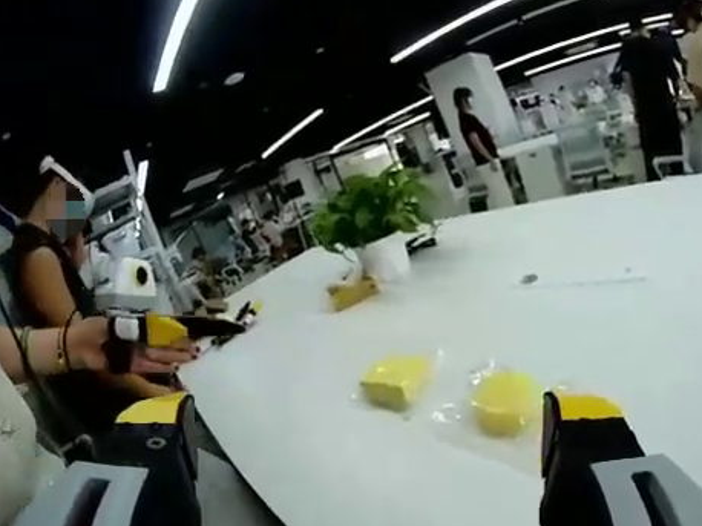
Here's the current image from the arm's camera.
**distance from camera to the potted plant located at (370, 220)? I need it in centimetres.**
83.7 centimetres

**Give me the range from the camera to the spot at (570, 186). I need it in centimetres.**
266.8 centimetres

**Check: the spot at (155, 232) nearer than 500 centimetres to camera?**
yes

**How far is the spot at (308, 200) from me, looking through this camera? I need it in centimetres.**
623.6 centimetres

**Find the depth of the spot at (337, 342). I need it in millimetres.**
718 millimetres

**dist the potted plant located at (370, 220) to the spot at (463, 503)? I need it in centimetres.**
69.4 centimetres

